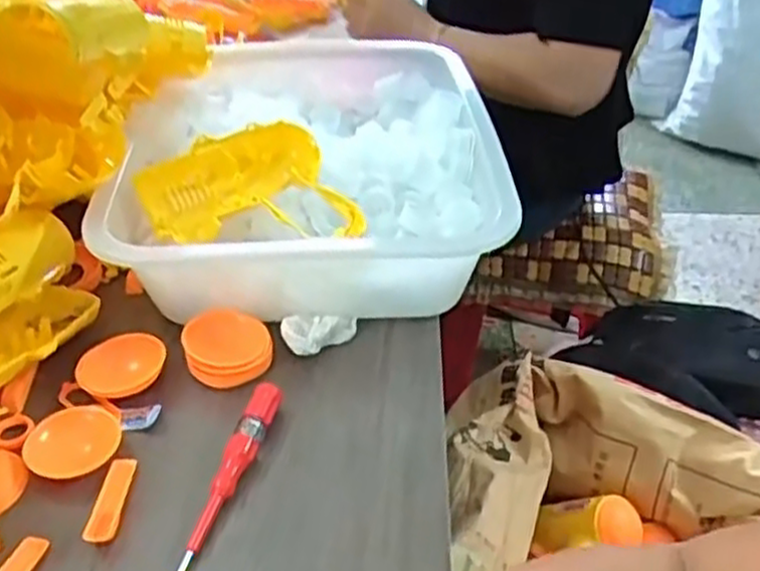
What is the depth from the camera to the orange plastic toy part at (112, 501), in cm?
45.1
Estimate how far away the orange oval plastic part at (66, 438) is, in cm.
47.3
